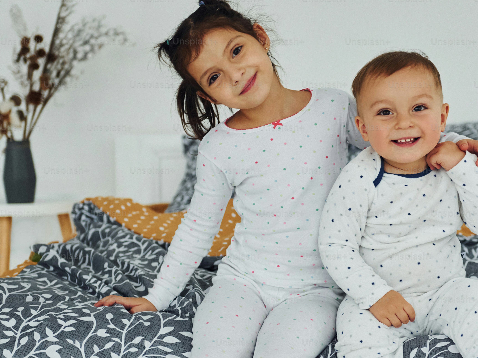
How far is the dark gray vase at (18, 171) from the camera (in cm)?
207.0
